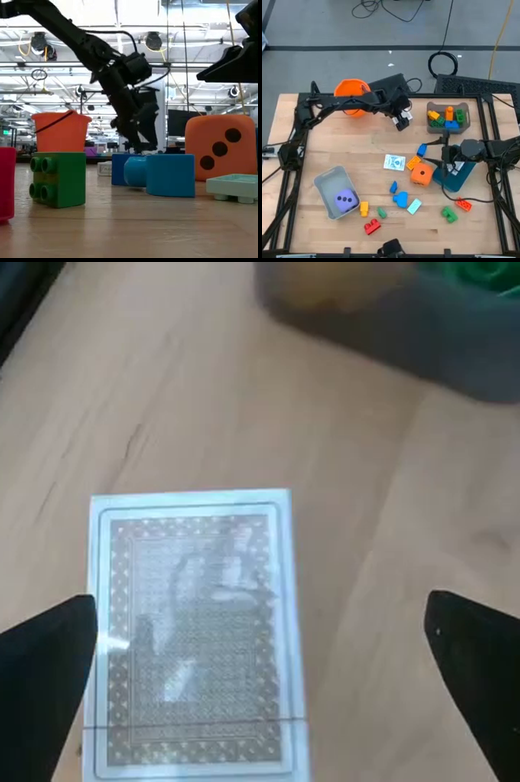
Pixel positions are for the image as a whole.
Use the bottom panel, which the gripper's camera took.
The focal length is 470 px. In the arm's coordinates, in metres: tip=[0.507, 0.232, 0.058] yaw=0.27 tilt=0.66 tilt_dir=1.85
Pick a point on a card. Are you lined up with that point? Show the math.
Card: at (193, 629)
Going straight down, the gripper lands at: (249, 623)
Error right in the image ≈ -0.017 m
Error up in the image ≈ -0.002 m
Image right, in the arm's axes = (cos(yaw), sin(yaw)) = (cos(0.27), sin(0.27)) = (0.964, 0.267)
Image up, in the arm's axes = (-sin(yaw), cos(yaw)) = (-0.267, 0.964)
Move = error right × image right + error up × image up = -0.017 × (0.964, 0.267) + (-0.002) × (-0.267, 0.964) = (-0.016, -0.006) m
Goal = tip + move = (0.507, 0.232) + (-0.016, -0.006) = (0.491, 0.226) m
Distance to move = √((-0.016)² + (-0.006)²) = 0.017 m
Lined up (within 0.02 m)? 0.017 < 0.02, so yes
